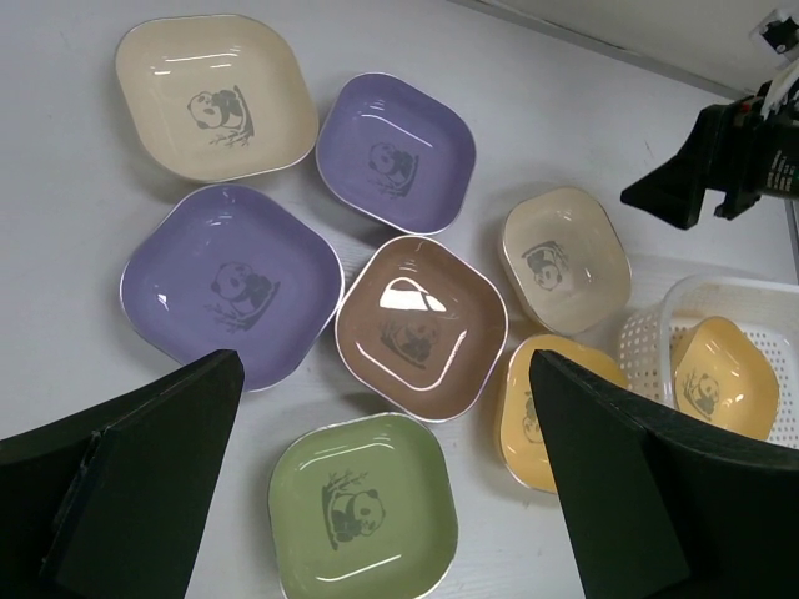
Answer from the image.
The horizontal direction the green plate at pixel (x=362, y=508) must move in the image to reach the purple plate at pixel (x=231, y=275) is left.
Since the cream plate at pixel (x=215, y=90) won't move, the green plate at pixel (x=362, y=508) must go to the left in the image to meet it.
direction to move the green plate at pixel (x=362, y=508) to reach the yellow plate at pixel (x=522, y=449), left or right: right
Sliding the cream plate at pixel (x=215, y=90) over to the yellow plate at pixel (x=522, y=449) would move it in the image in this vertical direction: down.
